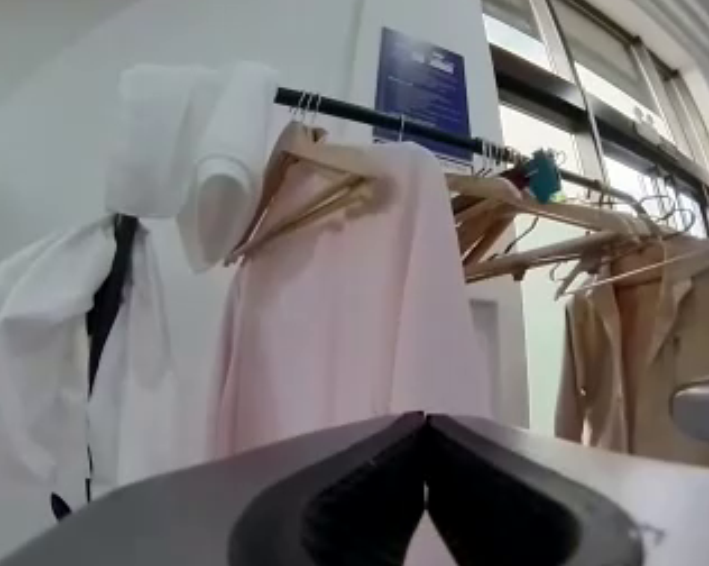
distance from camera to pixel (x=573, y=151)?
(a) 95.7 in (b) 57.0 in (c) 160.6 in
(b)
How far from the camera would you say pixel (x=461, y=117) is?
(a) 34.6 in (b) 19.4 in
(a)
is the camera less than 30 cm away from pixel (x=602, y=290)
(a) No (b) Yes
(a)
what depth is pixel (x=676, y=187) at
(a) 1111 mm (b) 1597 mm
(b)
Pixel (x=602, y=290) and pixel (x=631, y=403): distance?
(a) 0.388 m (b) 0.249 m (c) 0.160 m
(b)
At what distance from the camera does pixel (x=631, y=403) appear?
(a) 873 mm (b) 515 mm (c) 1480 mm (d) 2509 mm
(b)
